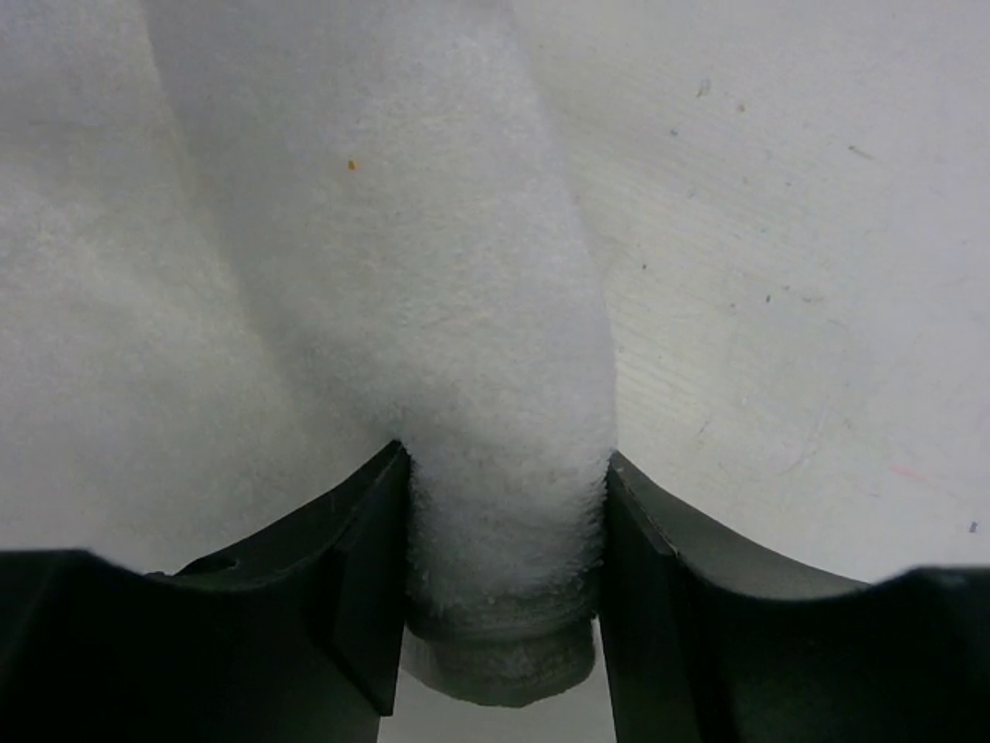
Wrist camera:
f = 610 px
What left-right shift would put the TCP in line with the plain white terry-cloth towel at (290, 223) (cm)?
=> 6.1 cm to the left.
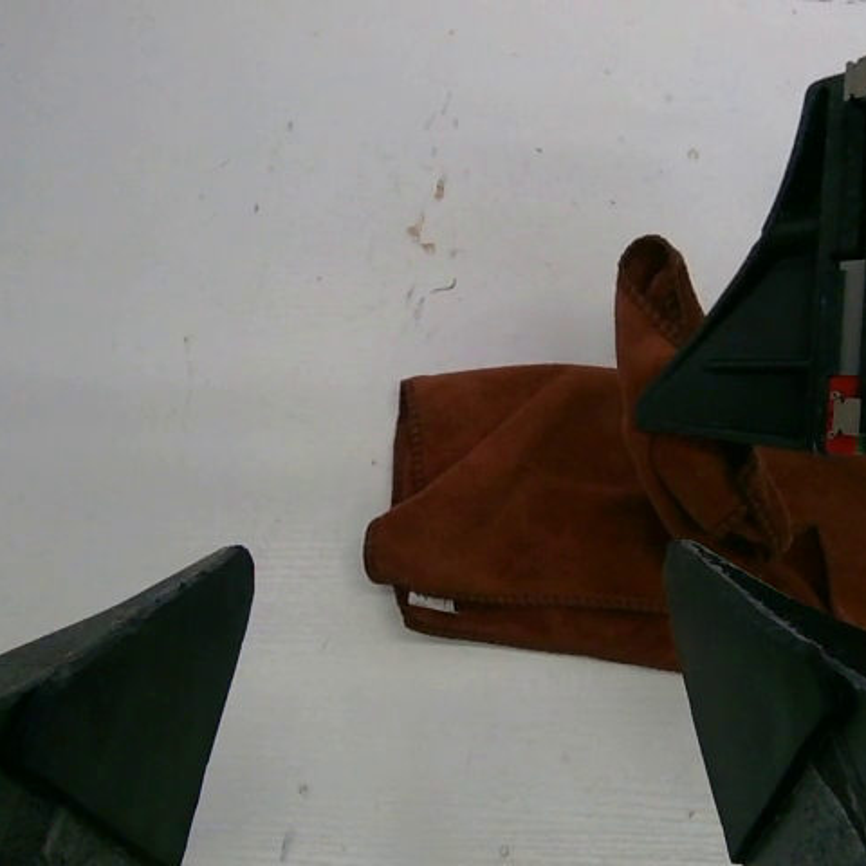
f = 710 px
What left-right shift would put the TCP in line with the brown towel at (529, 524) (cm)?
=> 2.4 cm to the right.
